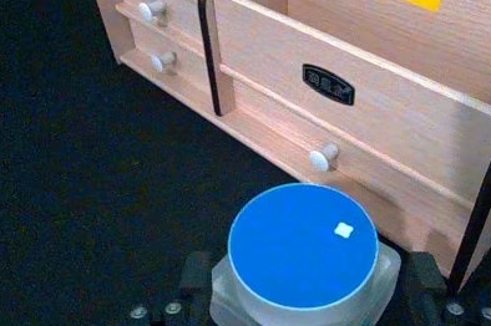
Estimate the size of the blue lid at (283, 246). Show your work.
True size ≈ 5.2 cm
Edge pixels: (229, 246), (378, 246)
Size in the image = 378 − 229 = 149 px
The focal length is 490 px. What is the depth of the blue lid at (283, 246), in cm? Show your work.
Distance from the camera = focal length × true size / size in the image = 490 × 5.2 / 149 = 17.1 cm
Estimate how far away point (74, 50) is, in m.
0.380
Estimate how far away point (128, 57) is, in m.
0.354
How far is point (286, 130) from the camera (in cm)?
28.0
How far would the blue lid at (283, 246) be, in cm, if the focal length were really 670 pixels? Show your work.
Distance from the camera = focal length × true size / size in the image = 670 × 5.2 / 149 = 23.4 cm
